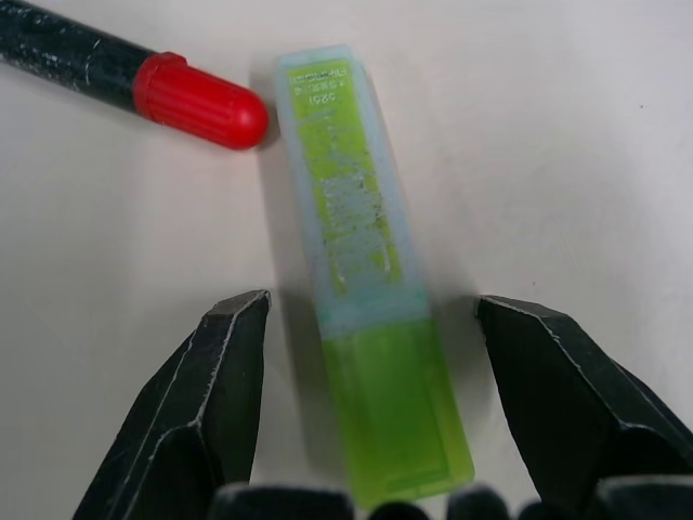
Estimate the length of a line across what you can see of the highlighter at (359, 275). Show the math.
Physical size ≈ 2.4 cm
Endpoints: (313, 287), (417, 261)
Size in the image = √((417 − 313)² + (287 − 261)²) = 107 px
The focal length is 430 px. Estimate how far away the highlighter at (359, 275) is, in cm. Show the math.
Depth = focal length × physical size / size in the image = 430 × 2.4 / 107 = 9.6 cm
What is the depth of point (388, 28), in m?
0.13
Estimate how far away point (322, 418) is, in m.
0.10
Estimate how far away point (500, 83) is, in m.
0.13
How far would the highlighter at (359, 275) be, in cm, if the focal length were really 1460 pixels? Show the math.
Depth = focal length × physical size / size in the image = 1460 × 2.4 / 107 = 32.7 cm
